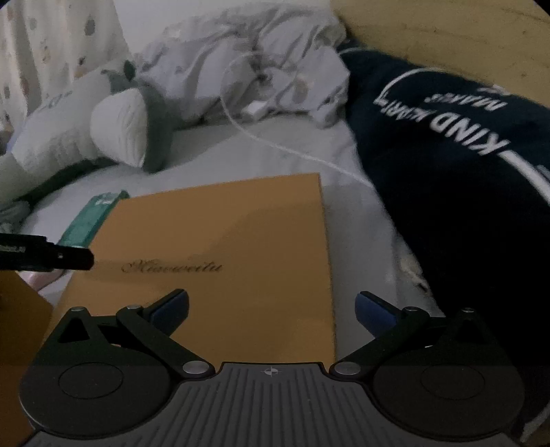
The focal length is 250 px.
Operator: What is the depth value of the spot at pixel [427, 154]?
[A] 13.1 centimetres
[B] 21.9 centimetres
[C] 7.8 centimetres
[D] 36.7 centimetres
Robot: B
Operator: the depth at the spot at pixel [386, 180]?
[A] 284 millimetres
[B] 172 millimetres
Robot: A
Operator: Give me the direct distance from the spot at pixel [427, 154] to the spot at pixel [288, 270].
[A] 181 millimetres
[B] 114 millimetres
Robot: A
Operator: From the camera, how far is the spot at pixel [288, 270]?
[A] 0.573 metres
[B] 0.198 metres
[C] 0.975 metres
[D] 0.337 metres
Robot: B
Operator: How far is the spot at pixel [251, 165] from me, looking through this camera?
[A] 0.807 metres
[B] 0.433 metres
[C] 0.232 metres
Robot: B
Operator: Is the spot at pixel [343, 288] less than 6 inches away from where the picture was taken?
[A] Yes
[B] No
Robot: B
